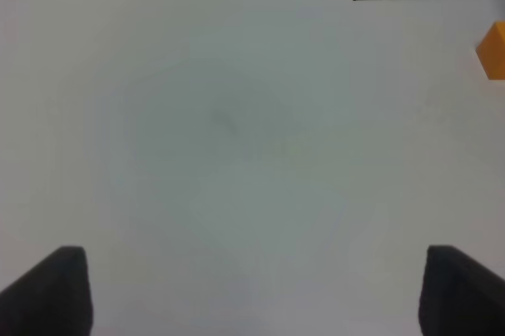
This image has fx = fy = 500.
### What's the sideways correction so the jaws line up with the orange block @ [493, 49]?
Roughly 23.3 centimetres to the right.

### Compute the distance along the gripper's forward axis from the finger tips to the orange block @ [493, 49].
Roughly 37.5 centimetres ahead of the tips.

